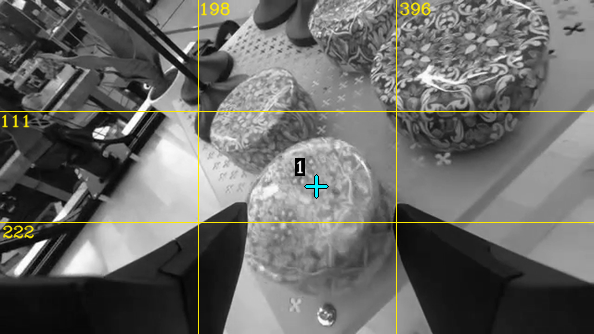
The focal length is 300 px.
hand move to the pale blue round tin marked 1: left by 0.3 cm, up by 0.8 cm, forward by 0.8 cm
